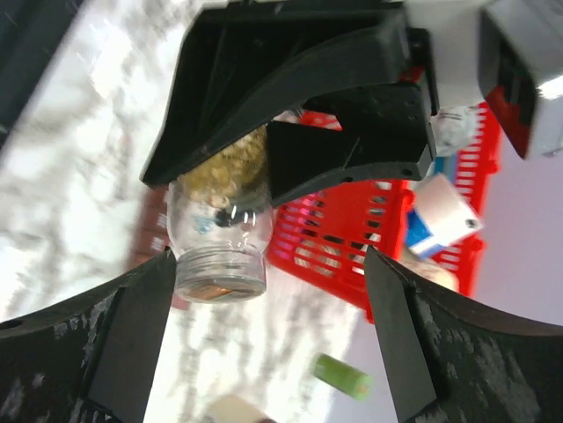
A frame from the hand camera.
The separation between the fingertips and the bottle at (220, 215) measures three centimetres.
